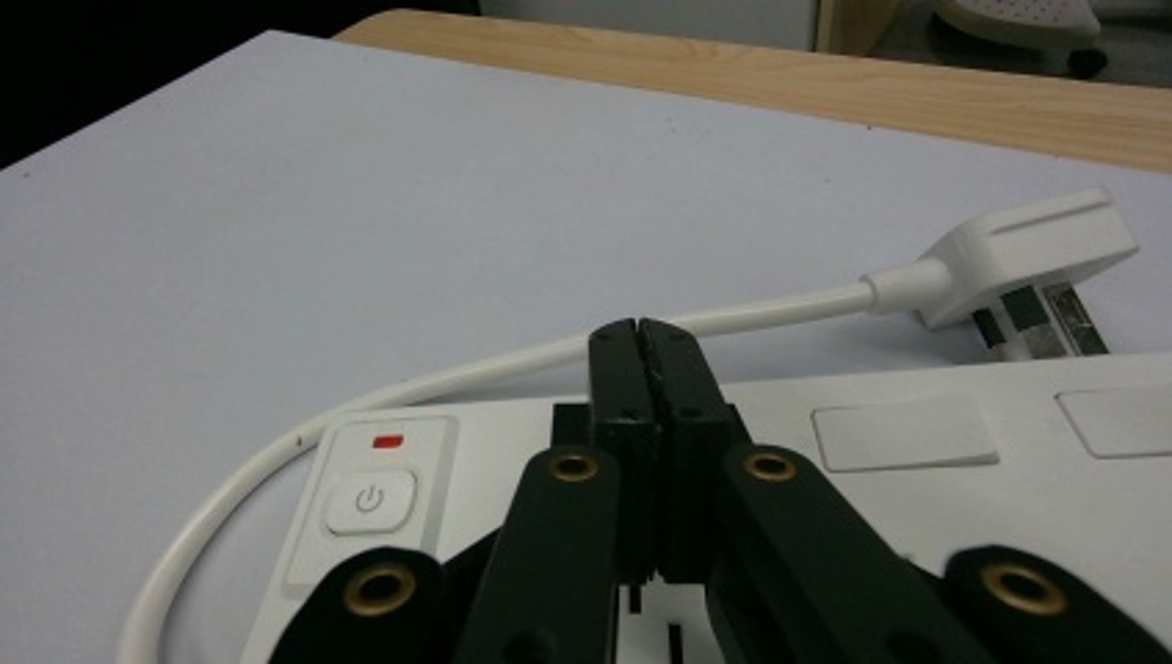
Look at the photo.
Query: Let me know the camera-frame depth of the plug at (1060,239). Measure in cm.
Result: It's roughly 12.7 centimeters from the lens.
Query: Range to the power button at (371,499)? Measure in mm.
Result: Somewhere near 119 millimeters.
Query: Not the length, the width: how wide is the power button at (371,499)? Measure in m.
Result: Just about 0.012 meters.
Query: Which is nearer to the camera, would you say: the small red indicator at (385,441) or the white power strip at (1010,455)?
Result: It's the white power strip.
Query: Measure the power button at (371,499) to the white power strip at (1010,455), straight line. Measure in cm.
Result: About 11.8 centimeters apart.
